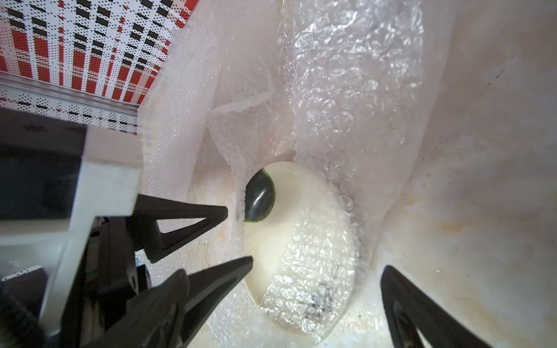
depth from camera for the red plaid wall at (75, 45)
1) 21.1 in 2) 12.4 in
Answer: 1) 21.1 in
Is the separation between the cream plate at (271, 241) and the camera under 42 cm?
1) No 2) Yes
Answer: 2) Yes
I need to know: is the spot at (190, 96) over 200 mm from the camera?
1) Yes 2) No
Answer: 1) Yes
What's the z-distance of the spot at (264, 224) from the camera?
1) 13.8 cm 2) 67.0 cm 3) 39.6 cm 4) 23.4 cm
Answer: 4) 23.4 cm
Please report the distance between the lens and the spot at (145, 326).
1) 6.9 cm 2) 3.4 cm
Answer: 1) 6.9 cm
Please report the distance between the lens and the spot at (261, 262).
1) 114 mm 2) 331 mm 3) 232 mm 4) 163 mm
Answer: 3) 232 mm
